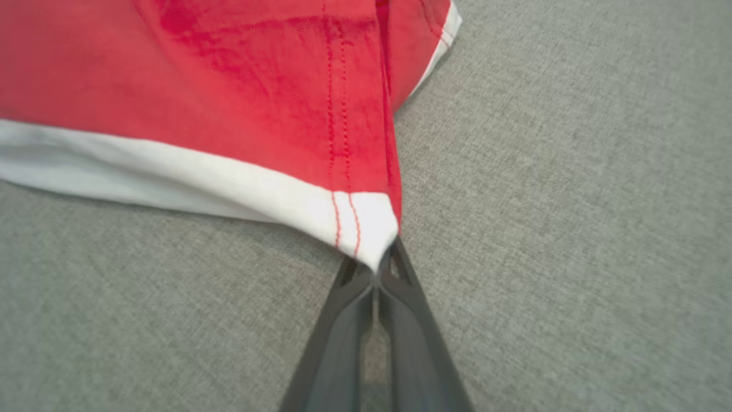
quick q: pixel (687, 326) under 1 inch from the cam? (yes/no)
no
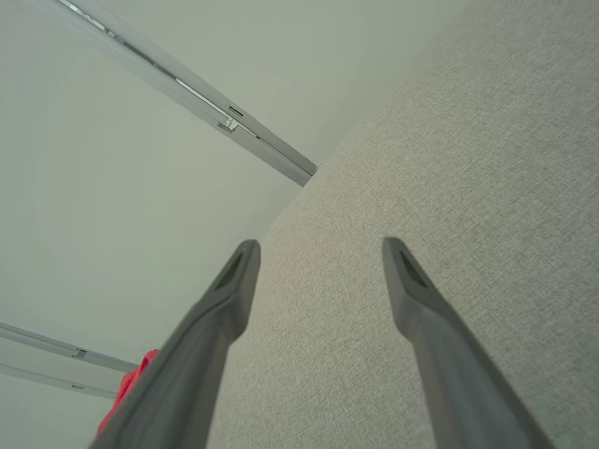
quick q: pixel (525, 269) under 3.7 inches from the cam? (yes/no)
no
